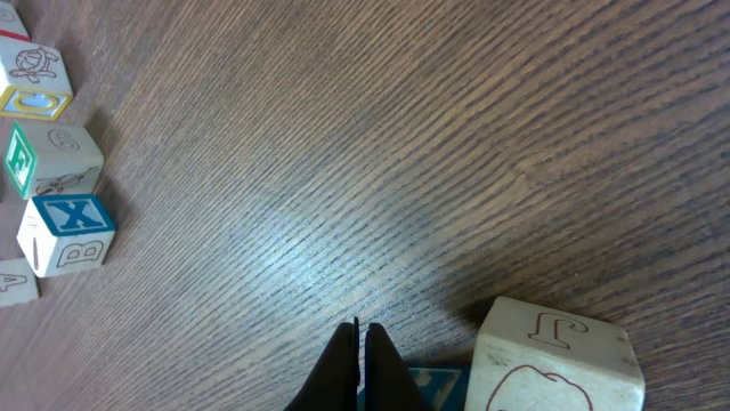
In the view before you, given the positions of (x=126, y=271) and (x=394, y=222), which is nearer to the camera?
(x=394, y=222)

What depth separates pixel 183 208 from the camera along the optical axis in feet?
0.56

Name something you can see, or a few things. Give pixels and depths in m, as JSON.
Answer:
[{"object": "column", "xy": [69, 228], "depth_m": 0.180}]

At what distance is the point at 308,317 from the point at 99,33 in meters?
0.18

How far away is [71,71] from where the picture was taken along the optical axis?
0.688 feet

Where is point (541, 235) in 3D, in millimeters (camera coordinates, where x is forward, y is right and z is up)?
(99, 48, -8)

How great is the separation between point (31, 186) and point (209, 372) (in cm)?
12.8

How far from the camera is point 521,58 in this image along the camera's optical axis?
0.10 meters

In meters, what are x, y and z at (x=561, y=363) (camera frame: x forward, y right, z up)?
(0.071, 0.039, -0.031)

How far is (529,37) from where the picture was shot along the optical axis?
96 mm

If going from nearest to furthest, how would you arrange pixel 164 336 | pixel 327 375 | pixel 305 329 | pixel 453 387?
pixel 327 375, pixel 453 387, pixel 305 329, pixel 164 336

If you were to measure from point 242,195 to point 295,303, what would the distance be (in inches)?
1.90

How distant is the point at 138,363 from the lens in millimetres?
199

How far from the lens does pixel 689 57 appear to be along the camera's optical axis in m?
0.08

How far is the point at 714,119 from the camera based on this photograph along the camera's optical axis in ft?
0.26

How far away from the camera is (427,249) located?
115 mm

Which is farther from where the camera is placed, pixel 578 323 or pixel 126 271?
pixel 126 271

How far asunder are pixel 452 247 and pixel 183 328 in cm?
13.9
